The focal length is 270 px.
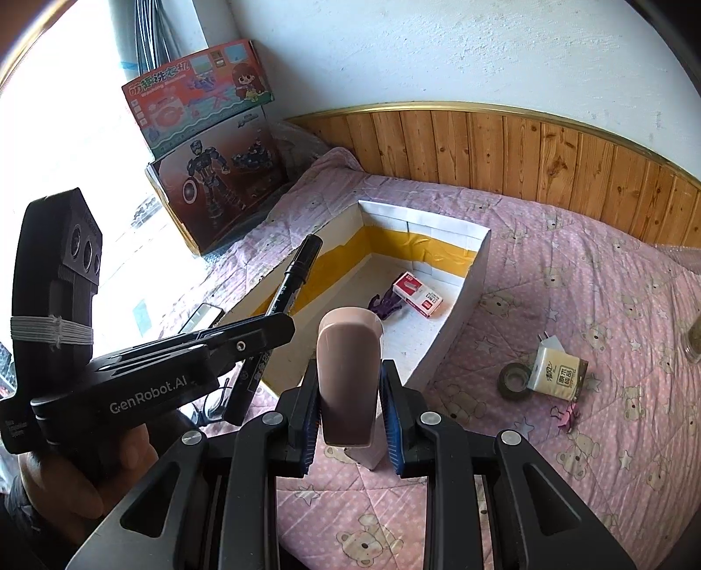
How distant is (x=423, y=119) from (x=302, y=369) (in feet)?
2.075

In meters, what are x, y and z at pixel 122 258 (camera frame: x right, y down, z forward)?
(-3.333, -0.571, 2.865)

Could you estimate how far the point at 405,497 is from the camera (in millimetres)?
224

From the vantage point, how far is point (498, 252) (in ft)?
1.437

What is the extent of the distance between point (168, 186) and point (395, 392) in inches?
29.81

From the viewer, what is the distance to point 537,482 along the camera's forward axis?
1.82 inches

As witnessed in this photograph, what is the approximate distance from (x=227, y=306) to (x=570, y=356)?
58.6 cm

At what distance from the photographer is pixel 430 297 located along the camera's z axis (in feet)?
1.254

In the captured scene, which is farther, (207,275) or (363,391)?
(207,275)

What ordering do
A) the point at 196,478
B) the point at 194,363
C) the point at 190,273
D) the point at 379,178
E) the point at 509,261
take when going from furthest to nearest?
the point at 379,178 > the point at 190,273 > the point at 509,261 > the point at 194,363 > the point at 196,478

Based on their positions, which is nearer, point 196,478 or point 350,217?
point 196,478

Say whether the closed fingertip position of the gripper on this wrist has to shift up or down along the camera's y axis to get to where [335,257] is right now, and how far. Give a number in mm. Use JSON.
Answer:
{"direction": "up", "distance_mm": 101}

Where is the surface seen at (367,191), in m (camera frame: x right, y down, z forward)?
(0.048, -0.294, 0.711)

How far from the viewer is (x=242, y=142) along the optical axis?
2.334 feet

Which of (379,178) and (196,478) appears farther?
(379,178)

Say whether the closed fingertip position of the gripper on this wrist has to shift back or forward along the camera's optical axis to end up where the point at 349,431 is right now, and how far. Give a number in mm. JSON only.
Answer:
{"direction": "back", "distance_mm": 29}

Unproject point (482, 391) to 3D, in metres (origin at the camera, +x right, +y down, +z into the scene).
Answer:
(0.160, 0.115, 0.287)

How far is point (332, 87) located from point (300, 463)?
0.870 m

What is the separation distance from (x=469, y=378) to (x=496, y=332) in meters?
0.081

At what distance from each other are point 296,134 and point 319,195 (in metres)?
0.277

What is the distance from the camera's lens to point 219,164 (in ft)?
2.208

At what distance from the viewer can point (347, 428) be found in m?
0.100

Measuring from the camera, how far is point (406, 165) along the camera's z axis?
692 mm

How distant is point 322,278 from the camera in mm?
421

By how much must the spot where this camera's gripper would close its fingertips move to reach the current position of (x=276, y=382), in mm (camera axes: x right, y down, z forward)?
(-106, 85, 233)

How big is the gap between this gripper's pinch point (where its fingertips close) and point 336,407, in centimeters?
3.3

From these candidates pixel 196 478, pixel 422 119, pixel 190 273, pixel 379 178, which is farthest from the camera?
pixel 379 178
